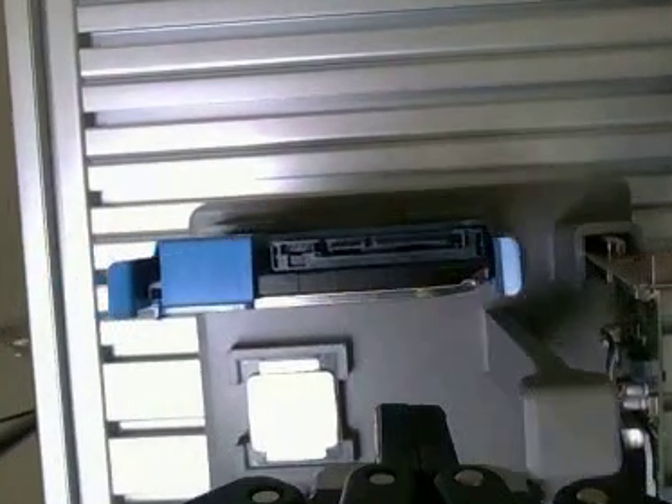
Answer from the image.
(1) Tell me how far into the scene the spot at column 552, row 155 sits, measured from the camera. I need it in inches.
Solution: 13.5 inches
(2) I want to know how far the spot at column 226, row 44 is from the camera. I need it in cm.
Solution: 34.7 centimetres
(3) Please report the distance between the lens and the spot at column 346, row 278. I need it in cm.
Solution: 19.9 centimetres
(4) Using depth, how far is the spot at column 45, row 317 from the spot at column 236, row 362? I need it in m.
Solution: 0.103 metres
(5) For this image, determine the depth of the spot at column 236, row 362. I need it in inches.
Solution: 13.5 inches
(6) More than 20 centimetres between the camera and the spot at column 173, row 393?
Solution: Yes
